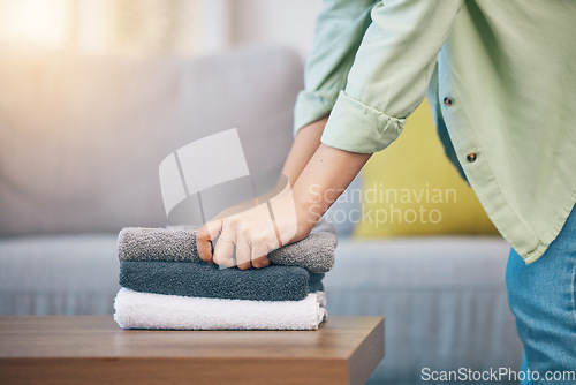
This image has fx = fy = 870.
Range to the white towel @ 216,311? Estimated at 97.3 centimetres.
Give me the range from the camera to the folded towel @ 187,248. Around 99.5 centimetres.
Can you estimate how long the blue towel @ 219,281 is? About 22.6 centimetres.
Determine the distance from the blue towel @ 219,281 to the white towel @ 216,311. Roughly 3.4 centimetres.
